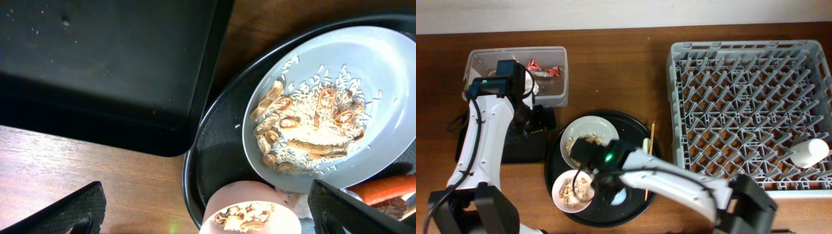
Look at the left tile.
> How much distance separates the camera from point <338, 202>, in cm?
7.5
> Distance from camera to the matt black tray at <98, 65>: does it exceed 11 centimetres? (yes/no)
Yes.
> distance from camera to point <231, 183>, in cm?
26.9
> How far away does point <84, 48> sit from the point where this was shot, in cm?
19.3
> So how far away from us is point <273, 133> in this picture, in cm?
23.3
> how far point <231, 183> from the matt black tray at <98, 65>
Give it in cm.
20.2
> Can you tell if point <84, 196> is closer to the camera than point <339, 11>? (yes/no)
Yes.
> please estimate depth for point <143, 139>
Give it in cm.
21.7
